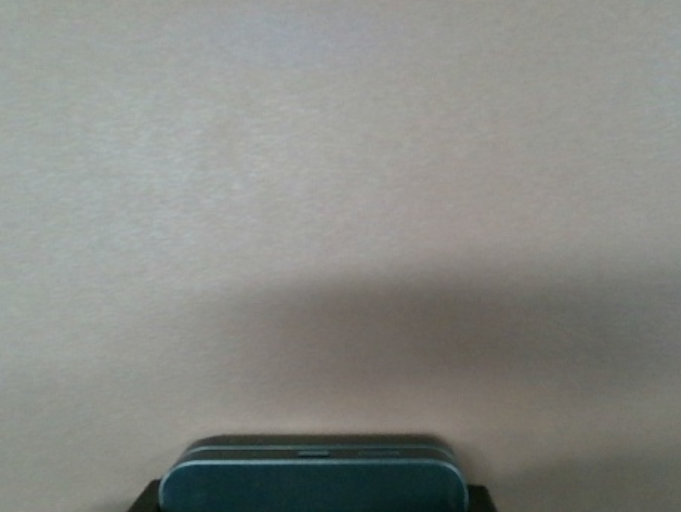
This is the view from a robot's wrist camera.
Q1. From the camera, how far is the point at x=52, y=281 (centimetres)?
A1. 14.7

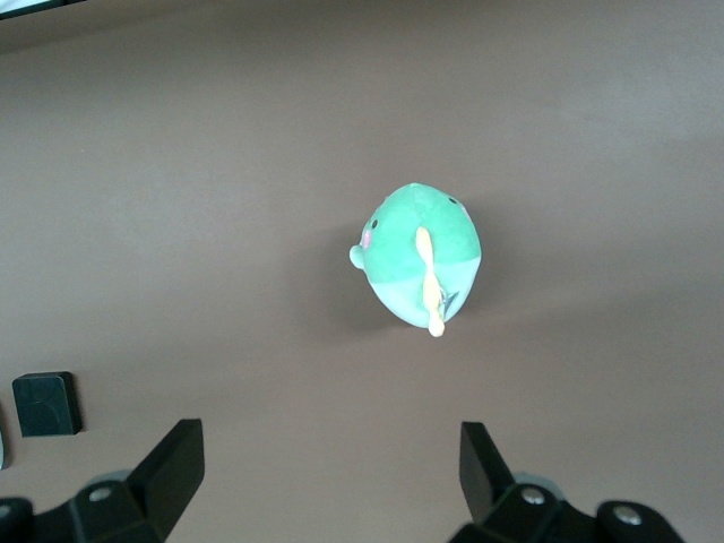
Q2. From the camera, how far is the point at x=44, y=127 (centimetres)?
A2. 53.5

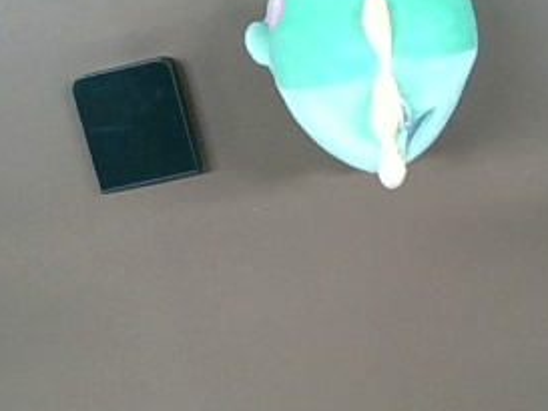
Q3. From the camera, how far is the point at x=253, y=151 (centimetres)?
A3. 54.8

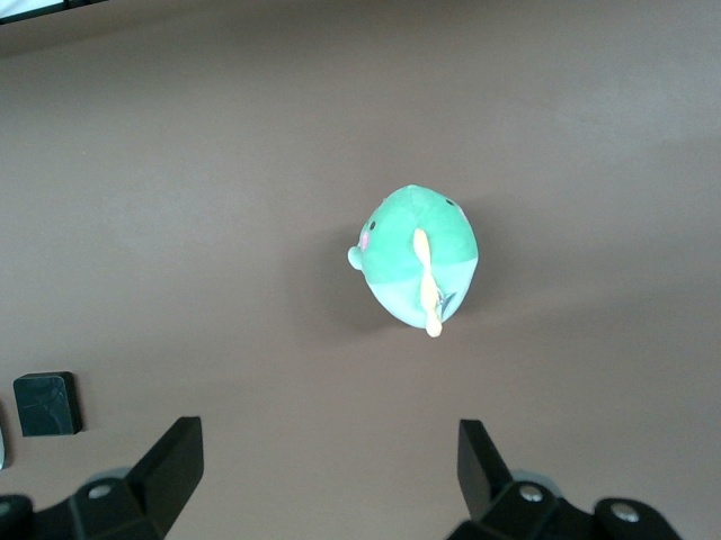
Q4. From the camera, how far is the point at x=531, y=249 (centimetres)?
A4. 52.3

